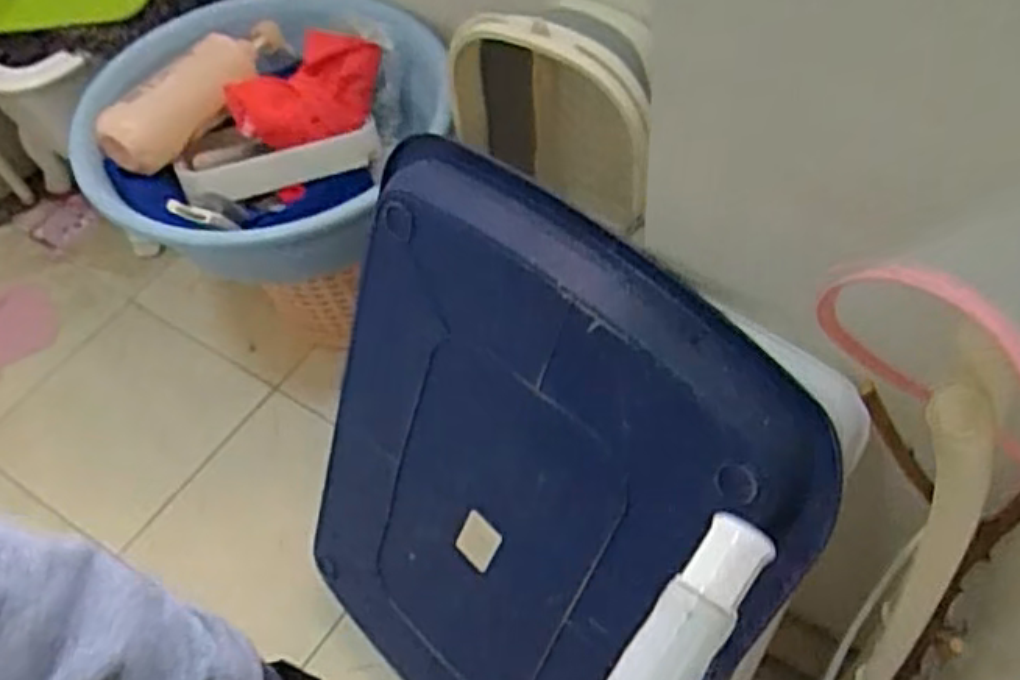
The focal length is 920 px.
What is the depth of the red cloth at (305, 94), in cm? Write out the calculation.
Edges: (225, 89), (376, 89)
True size ≈ 21.2 cm
Size in the image = 376 - 225 = 151 px
Depth = focal length · true size / size in the image = 920 · 21.2 / 151 = 129.2 cm
